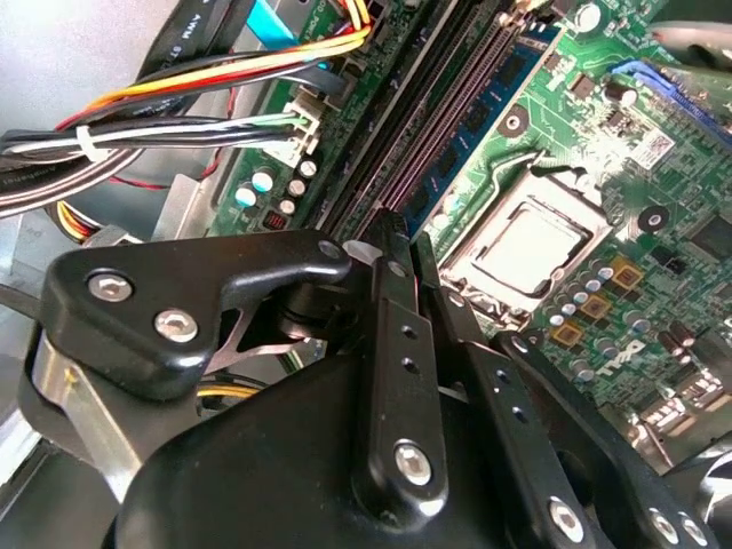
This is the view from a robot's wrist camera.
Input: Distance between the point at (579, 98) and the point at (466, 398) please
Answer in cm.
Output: 12
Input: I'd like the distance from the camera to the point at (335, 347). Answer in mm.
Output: 115
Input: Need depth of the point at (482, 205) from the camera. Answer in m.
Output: 0.18
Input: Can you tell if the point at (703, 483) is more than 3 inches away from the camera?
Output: yes
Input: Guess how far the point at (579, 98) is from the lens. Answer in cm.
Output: 16
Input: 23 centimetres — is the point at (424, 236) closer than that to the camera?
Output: yes
